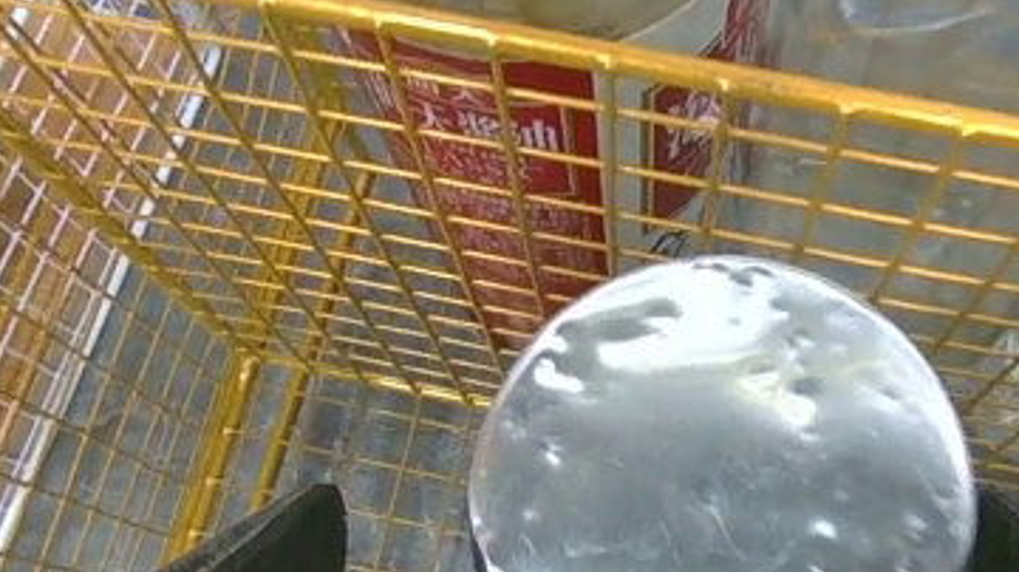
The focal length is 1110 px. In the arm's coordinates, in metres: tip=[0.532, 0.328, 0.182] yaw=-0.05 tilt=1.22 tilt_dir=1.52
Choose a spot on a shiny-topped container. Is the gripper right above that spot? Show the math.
Shiny-topped container: at (720, 494)
Where the gripper would land: (646, 516)
Error right in the picture ≈ 0.008 m
Error up in the picture ≈ -0.004 m
Picture right, in the arm's axes = (cos(yaw), sin(yaw)) = (cos(-0.05), sin(-0.05)) = (0.999, -0.050)
Picture up, in the arm's axes = (-sin(yaw), cos(yaw)) = (0.050, 0.999)
Move = error right × picture right + error up × picture up = 0.008 × (0.999, -0.050) + (-0.004) × (0.050, 0.999) = (0.008, -0.004) m
New position = tip + move = (0.532, 0.328) + (0.008, -0.004) = (0.540, 0.324) m
Length of the move = √(0.008² + (-0.004)²) = 0.009 m
Lined up (within 0.02 m)? 0.009 < 0.02, so yes
